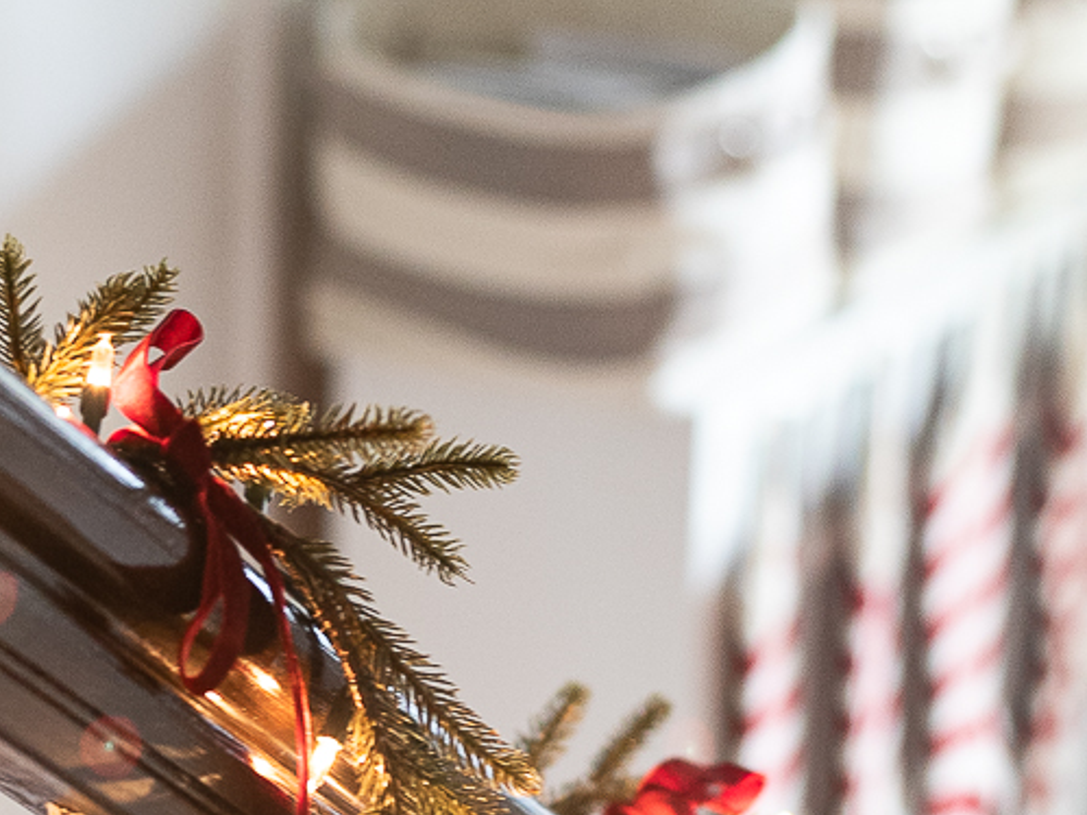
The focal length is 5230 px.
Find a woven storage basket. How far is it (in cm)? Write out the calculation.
Pixel: (573, 177)
Opposite edges: (314, 131), (828, 184)
Size in the image = √((828 - 314)² + (184 - 131)²) = 517 px
Real size ≈ 31.5 cm
Distance from the camera = focal length · real size / size in the image = 5230 · 31.5 / 517 = 318.7 cm
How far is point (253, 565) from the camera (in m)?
1.624
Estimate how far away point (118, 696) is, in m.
1.600
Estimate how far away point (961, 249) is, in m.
3.436
